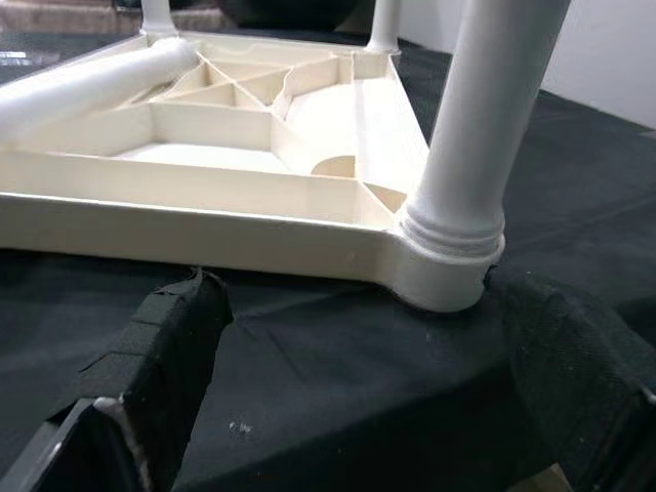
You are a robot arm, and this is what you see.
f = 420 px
Query: Estimate the distance from the camera to point (71,333). (in inches) Roughly is fine.
Result: The depth is 7 in.
Query: camera-to-point (394,325) minus camera-to-point (629,437)? (in inches) Roughly is fine.
Result: Something like 5 in.
Query: Which one is farther, camera-wise: point (212,328) or point (359,271)?
Result: Probably point (359,271).
Query: Of point (417,403) and point (546,368), which one is farther from the camera?
Result: My answer is point (417,403).
Query: Measure the straight-line distance from point (417,403) to point (212,328). (in inches) Roughly is fine.
Result: 4 in
